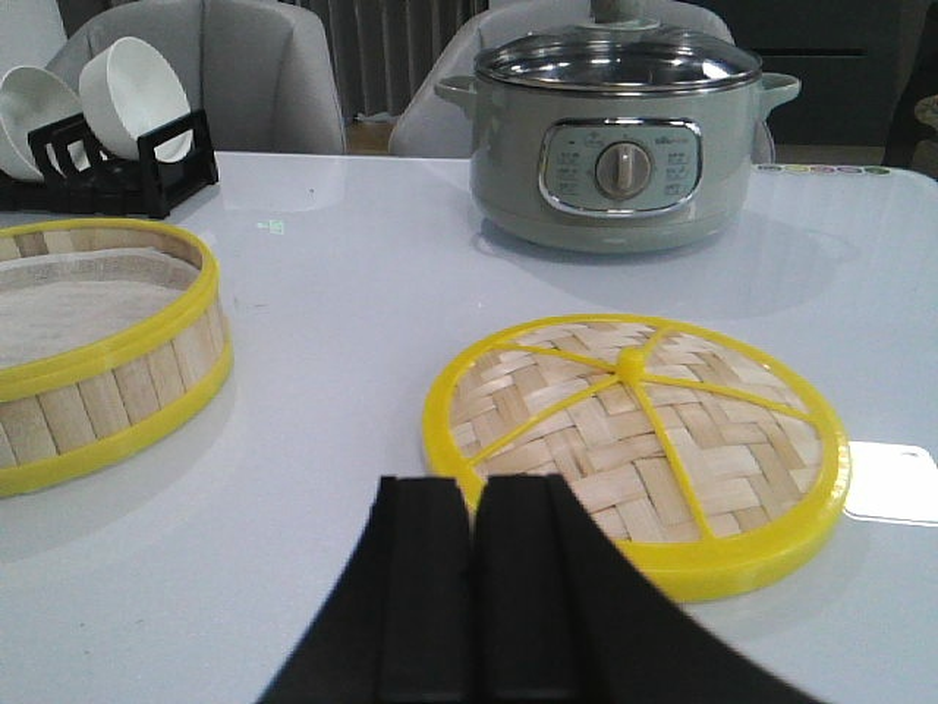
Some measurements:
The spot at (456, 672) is 18.3 centimetres above the table.
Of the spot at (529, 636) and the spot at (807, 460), the spot at (807, 460) is lower.
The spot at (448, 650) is 18.3 centimetres above the table.
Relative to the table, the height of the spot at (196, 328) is 4.8 centimetres.
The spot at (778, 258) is 0.0 centimetres above the table.
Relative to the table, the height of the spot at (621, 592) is 18.4 centimetres.
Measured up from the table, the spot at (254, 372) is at 0.0 centimetres.
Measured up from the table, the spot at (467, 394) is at 2.3 centimetres.
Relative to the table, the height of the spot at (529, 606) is 18.0 centimetres.
